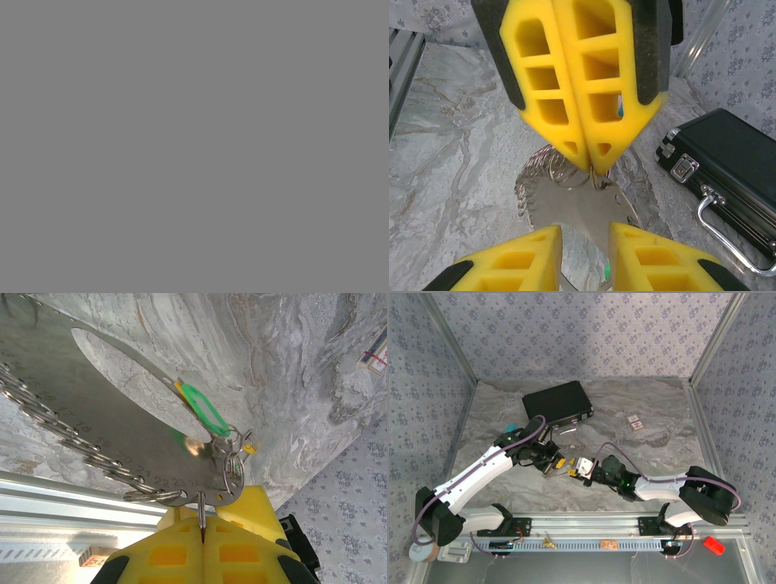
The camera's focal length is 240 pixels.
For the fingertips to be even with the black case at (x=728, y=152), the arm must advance 23 cm.
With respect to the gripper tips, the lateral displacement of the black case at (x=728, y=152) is 21 cm right.
